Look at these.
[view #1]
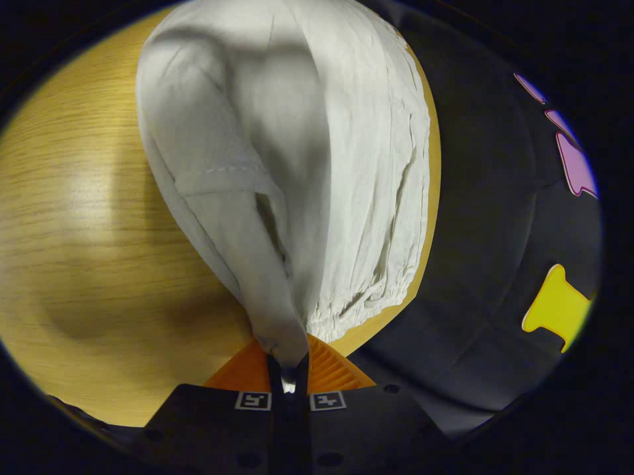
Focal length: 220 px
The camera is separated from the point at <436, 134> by 438 mm.
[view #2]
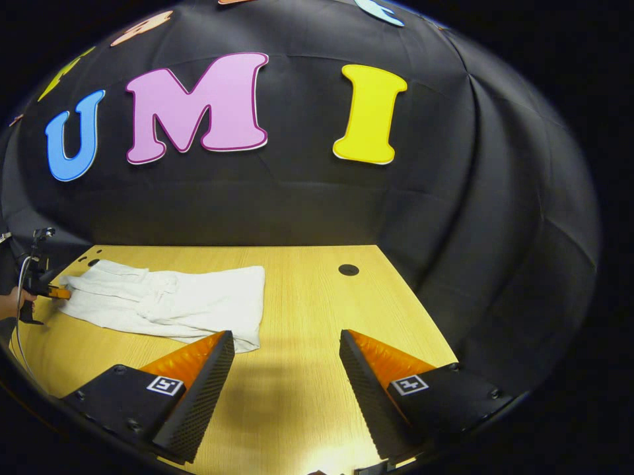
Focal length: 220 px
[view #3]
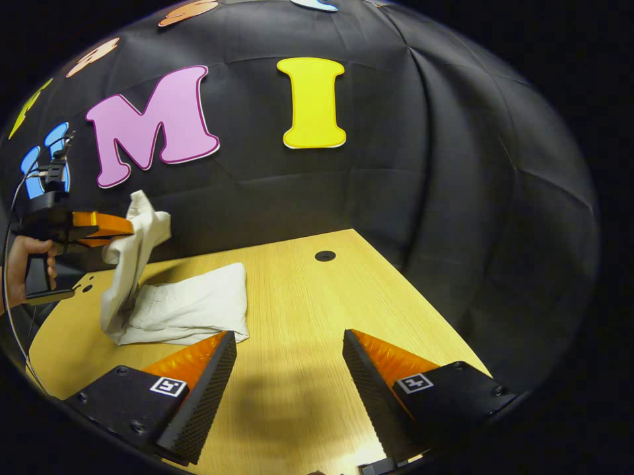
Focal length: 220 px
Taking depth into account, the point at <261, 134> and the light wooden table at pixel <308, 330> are 488 mm apart.
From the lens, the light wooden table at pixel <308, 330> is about 336 mm away.
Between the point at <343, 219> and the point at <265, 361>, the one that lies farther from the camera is the point at <343, 219>.
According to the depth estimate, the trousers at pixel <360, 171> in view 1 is 161 mm from the camera.
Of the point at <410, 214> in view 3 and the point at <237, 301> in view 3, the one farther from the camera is the point at <410, 214> in view 3.
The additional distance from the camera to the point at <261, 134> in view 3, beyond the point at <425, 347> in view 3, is 165 mm.
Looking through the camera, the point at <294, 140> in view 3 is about 470 mm away.
